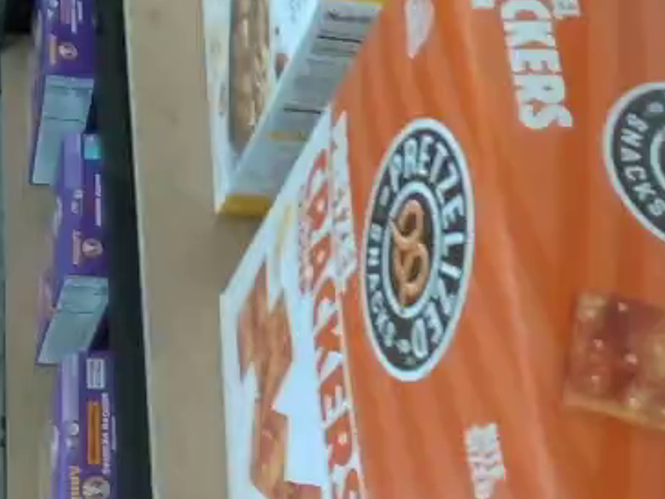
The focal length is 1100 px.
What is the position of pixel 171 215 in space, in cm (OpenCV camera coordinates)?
(-6.2, -1.3, 42.5)

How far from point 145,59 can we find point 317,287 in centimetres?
19.6

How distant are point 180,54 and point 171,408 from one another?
0.508 ft

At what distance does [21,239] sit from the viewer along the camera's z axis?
113.0 cm

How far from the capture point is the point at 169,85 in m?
0.45

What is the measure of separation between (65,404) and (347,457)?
2.030ft

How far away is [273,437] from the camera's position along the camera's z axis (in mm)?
325

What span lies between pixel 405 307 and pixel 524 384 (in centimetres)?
5.2

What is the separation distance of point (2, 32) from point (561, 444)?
1.12 meters

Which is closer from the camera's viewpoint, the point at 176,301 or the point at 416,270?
the point at 416,270

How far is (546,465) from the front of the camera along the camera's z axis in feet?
0.60

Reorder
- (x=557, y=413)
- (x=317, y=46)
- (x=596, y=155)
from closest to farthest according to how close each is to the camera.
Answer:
(x=557, y=413) → (x=596, y=155) → (x=317, y=46)

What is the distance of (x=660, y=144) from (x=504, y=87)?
0.03 metres

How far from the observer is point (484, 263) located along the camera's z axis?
20.7cm

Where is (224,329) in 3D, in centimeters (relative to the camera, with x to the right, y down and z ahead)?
(-4.0, 2.9, 40.3)

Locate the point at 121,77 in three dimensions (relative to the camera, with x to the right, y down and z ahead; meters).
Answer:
(-0.090, -0.073, 0.478)

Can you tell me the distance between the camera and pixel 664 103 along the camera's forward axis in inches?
8.88

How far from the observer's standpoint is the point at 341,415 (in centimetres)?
27.2

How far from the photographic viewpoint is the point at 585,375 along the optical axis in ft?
0.63

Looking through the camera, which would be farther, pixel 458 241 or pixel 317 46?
pixel 317 46

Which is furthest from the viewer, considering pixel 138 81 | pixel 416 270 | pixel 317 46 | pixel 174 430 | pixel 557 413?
pixel 138 81

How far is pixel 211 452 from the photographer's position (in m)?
0.39

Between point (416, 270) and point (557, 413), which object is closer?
point (557, 413)
